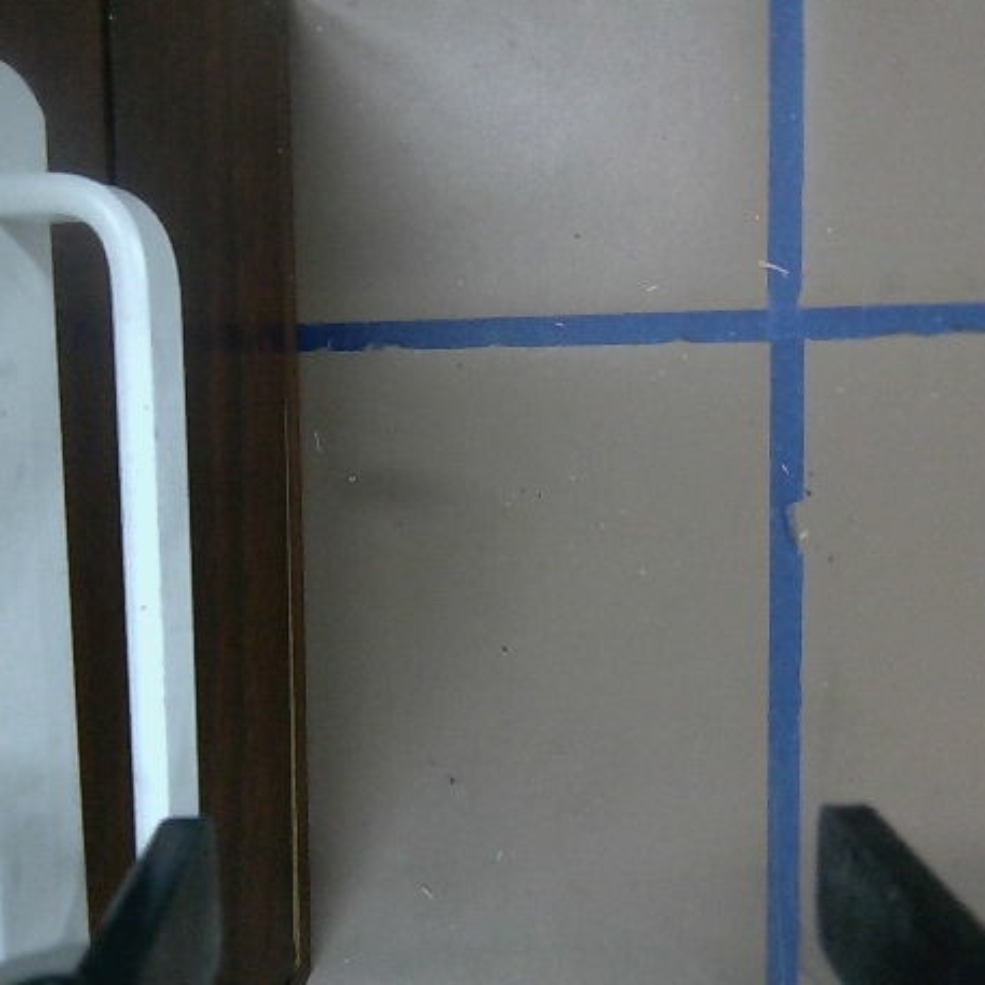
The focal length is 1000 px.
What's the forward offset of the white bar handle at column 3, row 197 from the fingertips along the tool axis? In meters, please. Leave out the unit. 0.026
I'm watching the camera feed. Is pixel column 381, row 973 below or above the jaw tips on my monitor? below
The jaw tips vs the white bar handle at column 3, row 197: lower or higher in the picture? lower
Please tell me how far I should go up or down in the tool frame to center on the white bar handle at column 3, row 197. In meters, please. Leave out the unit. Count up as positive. 0.105
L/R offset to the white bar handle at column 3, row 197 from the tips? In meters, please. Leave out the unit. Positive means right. -0.089
